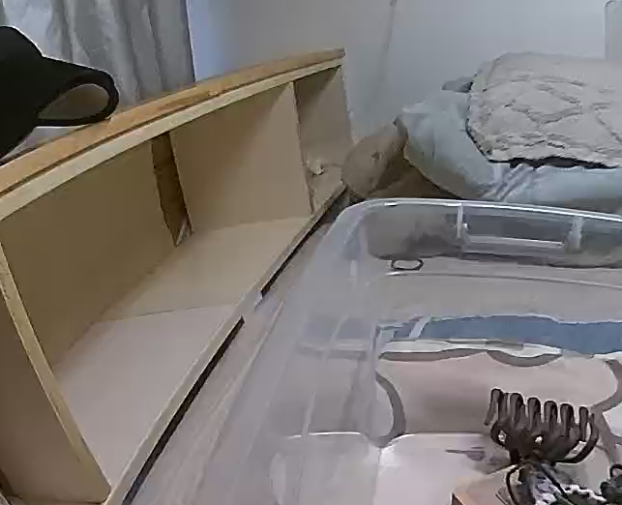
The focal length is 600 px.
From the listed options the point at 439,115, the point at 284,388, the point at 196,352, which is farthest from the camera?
the point at 439,115

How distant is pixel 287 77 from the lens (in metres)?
0.970

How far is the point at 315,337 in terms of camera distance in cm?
29.4

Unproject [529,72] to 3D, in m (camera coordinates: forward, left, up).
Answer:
(0.931, -0.341, 0.320)

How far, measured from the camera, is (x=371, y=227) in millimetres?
438

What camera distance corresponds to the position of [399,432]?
502 millimetres

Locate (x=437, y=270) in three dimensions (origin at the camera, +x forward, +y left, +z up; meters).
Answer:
(0.464, -0.100, -0.014)

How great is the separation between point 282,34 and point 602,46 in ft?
2.233

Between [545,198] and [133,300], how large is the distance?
2.032 ft

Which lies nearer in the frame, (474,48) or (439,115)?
(439,115)

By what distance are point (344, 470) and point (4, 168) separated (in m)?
0.357

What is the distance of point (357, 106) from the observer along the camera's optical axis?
1.309 meters

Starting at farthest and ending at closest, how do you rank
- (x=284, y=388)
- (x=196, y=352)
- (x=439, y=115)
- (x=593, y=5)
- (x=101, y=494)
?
(x=593, y=5) → (x=439, y=115) → (x=196, y=352) → (x=101, y=494) → (x=284, y=388)

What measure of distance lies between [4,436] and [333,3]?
1.080 m

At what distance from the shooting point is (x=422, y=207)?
1.469 ft

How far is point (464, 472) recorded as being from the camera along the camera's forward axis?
0.442m

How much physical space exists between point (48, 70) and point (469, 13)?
0.949m

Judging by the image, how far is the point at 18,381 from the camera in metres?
0.422

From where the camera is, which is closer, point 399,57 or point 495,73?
point 495,73

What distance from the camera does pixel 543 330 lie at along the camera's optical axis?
2.013ft

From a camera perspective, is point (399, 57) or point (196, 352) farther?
point (399, 57)

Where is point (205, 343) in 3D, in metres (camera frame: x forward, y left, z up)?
(0.692, 0.126, -0.101)

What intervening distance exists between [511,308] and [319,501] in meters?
0.366
